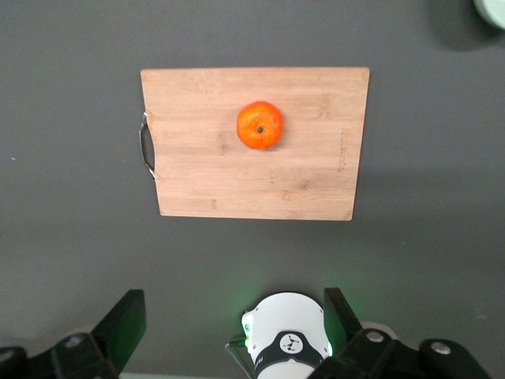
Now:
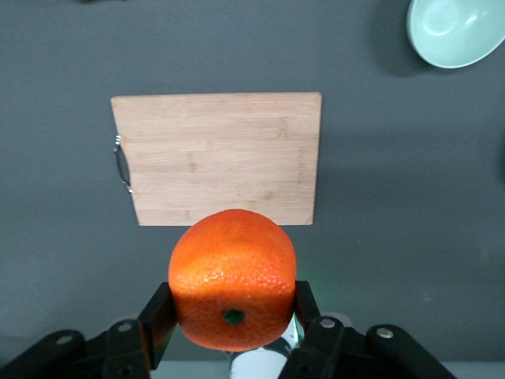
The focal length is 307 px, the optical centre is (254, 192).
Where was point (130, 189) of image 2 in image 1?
[153, 174]
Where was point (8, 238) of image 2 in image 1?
[21, 225]
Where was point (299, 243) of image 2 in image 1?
[335, 242]
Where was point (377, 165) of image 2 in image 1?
[428, 153]
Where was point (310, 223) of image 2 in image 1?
[349, 218]
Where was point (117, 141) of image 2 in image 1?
[143, 119]
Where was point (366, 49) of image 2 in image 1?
[422, 18]
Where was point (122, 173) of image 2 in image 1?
[146, 155]
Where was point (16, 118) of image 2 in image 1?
[40, 92]
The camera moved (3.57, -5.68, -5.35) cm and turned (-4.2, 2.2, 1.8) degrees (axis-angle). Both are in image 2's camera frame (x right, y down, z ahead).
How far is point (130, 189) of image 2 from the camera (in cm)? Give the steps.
In image 1: (153, 174)
Lens distortion: small
With the camera's turn undone = (153, 174) rotated by (4.2, -2.2, -1.8) degrees = (138, 154)
Parallax in y = 154 - 189 = -35 px
Pixels from centre = 154 - 192 = -38 px
Depth = (focal length * move down - pixels from centre * move ahead) / parallax = (307 * (-5.68) - (-38) * (-5.35)) / (-35) = (-1743.76 - 203.3) / (-35) = -1947.06 / (-35) = 55.6 cm
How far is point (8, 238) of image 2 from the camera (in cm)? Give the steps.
In image 1: (21, 225)
Lens distortion: small
With the camera's turn undone = (21, 225) rotated by (4.2, -2.2, -1.8) degrees = (4, 211)
Parallax in y = 211 - 238 = -27 px
Pixels from centre = 211 - 192 = 19 px
Depth = (focal length * move down - pixels from centre * move ahead) / parallax = (307 * (-5.68) - 19 * (-5.35)) / (-27) = (-1743.76 - (-101.65)) / (-27) = -1642.11 / (-27) = 60.8 cm
